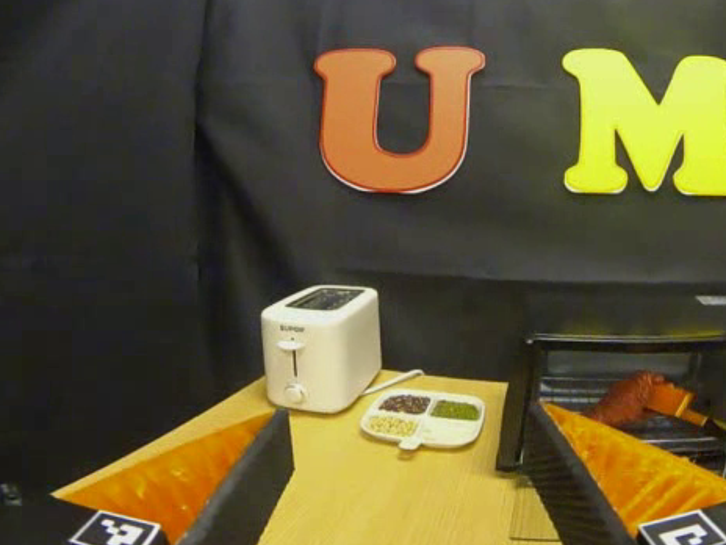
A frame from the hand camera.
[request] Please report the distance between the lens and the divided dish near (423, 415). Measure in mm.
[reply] Relative to the camera, the divided dish near (423, 415) sits at a depth of 625 millimetres.
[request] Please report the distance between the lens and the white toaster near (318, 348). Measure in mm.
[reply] Relative to the camera, the white toaster near (318, 348) sits at a depth of 619 millimetres.
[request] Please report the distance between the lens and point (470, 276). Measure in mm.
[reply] Relative to the camera, point (470, 276) sits at a depth of 818 millimetres.
